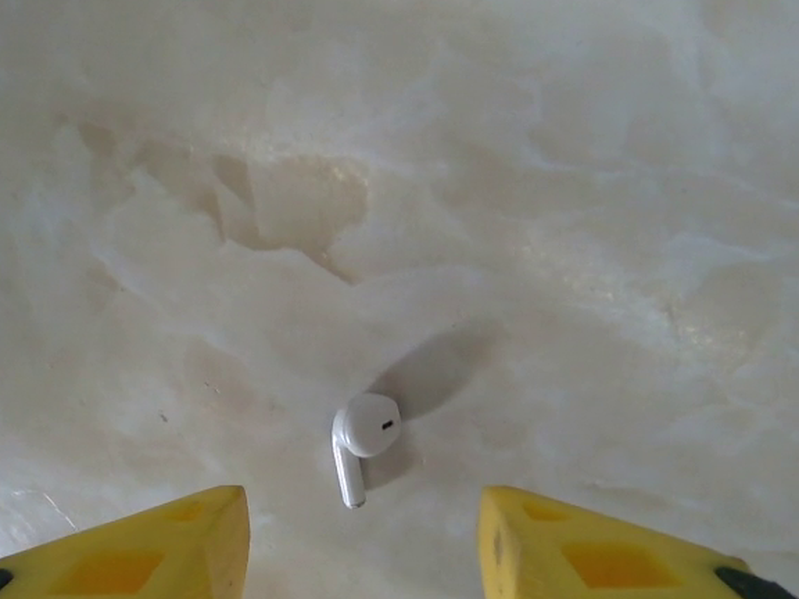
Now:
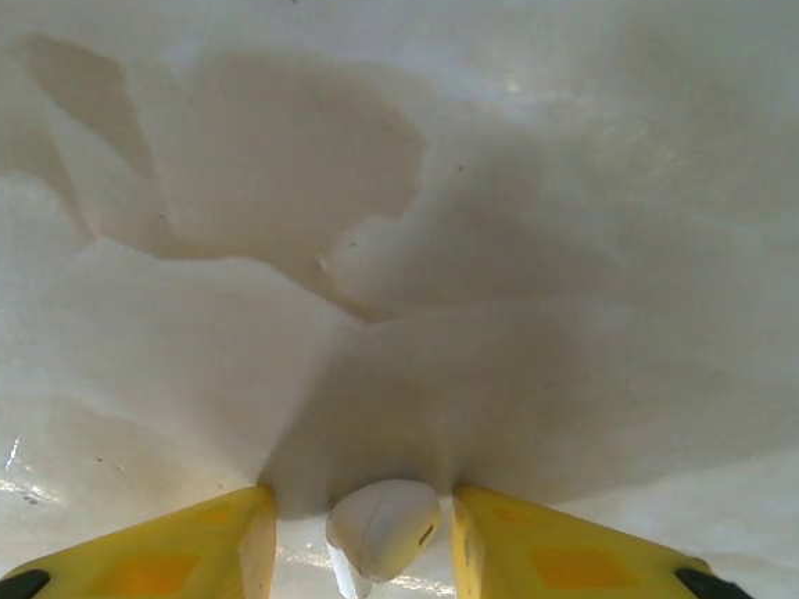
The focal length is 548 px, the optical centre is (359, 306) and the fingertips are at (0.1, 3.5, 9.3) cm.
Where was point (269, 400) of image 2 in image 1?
[300, 336]
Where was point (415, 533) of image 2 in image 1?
[379, 422]
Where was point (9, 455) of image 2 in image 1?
[160, 381]
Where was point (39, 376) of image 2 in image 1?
[188, 323]
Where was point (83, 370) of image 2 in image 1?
[209, 319]
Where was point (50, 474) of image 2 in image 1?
[178, 396]
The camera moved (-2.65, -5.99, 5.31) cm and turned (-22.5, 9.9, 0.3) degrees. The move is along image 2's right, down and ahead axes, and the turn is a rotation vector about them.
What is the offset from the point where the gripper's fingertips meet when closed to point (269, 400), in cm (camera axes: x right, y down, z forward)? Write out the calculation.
Same point in image 1: (300, 336)
Lens distortion: small
Without the rotation = (300, 336) rotated by (22.5, -9.9, -0.3) degrees = (193, 110)
Parallax in y = 110 - 400 = -290 px
Pixels from centre = 110 - 306 = -196 px
Depth = (focal length * move down - pixels from centre * move ahead) / parallax = (548 * (-5.99) - (-196) * 5.31) / (-290) = (-3282.52 - (-1040.76)) / (-290) = -2241.76 / (-290) = 7.7 cm
Right of the camera = (x - centre x) * depth / focal length = (269 - 359) * 7.7 / 548 = -1.3 cm
Down from the camera = (y - centre y) * depth / focal length = (400 - 306) * 7.7 / 548 = 1.3 cm
Offset = (right, down, depth) - fingertips = (-1.3, 1.3, 7.7) - (0.1, 3.5, 9.3) = (-1.4, -2.2, -1.6) cm
Would the fingertips close on that exact spot? no
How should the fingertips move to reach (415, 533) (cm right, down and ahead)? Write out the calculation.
Same point in image 1: (379, 422)
Lens distortion: small
Without the rotation = (379, 422) rotated by (22.5, -9.9, -0.3) degrees = (283, 204)
Parallax in y = 204 - 533 = -329 px
Pixels from centre = 204 - 306 = -102 px
Depth = (focal length * move down - pixels from centre * move ahead) / parallax = (548 * (-5.99) - (-102) * 5.31) / (-329) = (-3282.52 - (-541.62)) / (-329) = -2740.9 / (-329) = 8.3 cm
Right of the camera = (x - centre x) * depth / focal length = (415 - 359) * 8.3 / 548 = 0.8 cm
Down from the camera = (y - centre y) * depth / focal length = (533 - 306) * 8.3 / 548 = 3.4 cm
Offset = (right, down, depth) - fingertips = (0.8, 3.4, 8.3) - (0.1, 3.5, 9.3) = (0.7, -0.1, -1.0) cm
Would the fingertips close on that exact spot? yes
